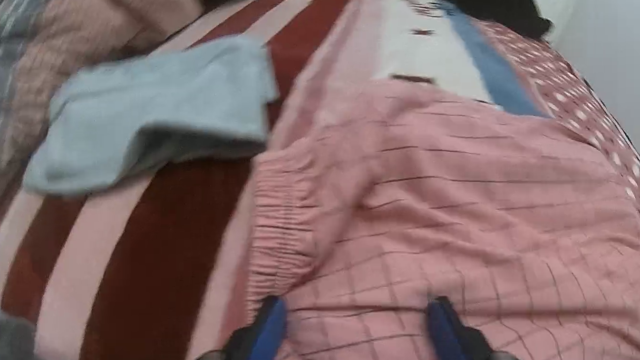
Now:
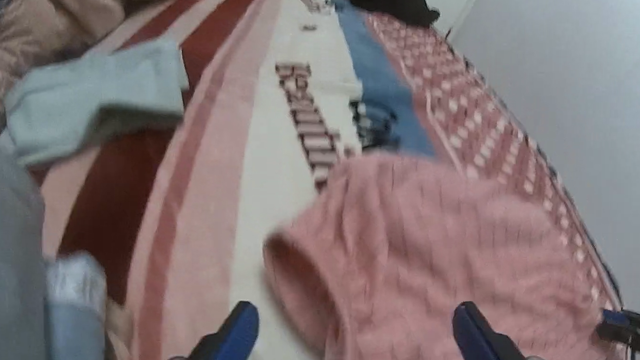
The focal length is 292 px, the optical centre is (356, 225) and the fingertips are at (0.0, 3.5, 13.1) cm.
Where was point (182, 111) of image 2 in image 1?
[263, 135]
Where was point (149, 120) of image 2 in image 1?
[215, 151]
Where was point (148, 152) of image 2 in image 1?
[215, 191]
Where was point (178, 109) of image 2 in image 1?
[255, 131]
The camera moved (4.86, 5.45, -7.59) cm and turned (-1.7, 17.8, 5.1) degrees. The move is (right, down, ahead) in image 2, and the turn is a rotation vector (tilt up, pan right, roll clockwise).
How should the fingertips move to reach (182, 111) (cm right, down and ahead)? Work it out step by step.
In image 1: (263, 135)
Lens distortion: too large to triangulate
Depth ~ 22.8 cm
Right of the camera ~ -16.7 cm
Down from the camera ~ -10.9 cm
Offset = (right, down, depth) - fingertips = (-16.7, -10.9, 22.8) - (0.0, 3.5, 13.1) = (-16.7, -14.4, 9.7) cm
Between the fingers? no
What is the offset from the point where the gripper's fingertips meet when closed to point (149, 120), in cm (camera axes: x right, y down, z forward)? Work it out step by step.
In image 1: (215, 151)
Lens distortion: too large to triangulate
Depth ~ 21.5 cm
Right of the camera ~ -20.0 cm
Down from the camera ~ -10.1 cm
Offset = (right, down, depth) - fingertips = (-20.0, -10.1, 21.5) - (0.0, 3.5, 13.1) = (-20.0, -13.6, 8.4) cm
Between the fingers? no
